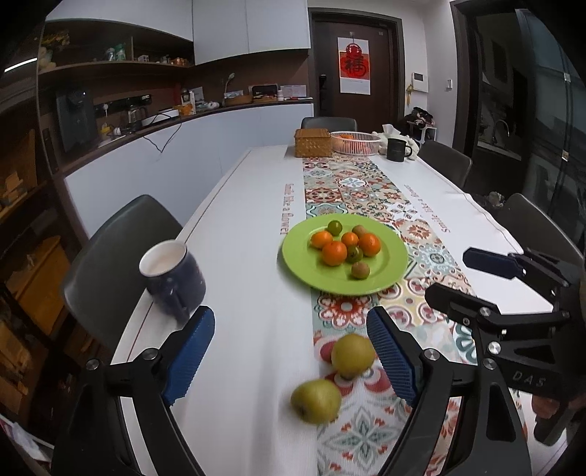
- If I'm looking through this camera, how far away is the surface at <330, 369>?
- Around 0.231 m
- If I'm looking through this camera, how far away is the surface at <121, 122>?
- Around 0.993 m
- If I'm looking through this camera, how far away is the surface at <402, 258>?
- Around 0.343 m
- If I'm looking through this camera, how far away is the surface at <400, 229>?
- Around 0.443 m
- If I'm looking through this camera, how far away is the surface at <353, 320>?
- Around 0.282 m
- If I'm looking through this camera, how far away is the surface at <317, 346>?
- Around 0.258 m
